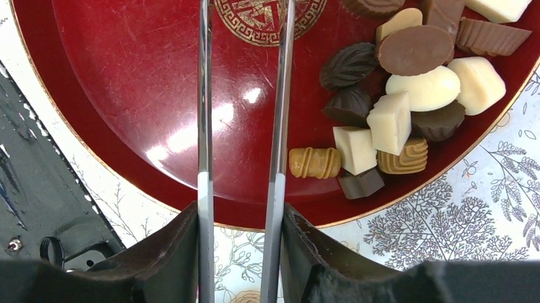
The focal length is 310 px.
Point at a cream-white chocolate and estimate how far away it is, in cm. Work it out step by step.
Location: (483, 84)
Opposite edges: (461, 59), (490, 106)
Size in pixels = sqrt((490 - 461)^2 + (106 - 59)^2) = 55 px
True size ≈ 3.1 cm
Depth = focal length * true size / size in pixels = 310 * 3.1 / 55 = 17.5 cm
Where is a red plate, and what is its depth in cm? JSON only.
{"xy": [110, 43], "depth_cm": 20.4}
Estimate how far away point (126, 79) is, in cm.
21.0
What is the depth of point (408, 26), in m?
0.170
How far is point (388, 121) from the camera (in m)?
0.168
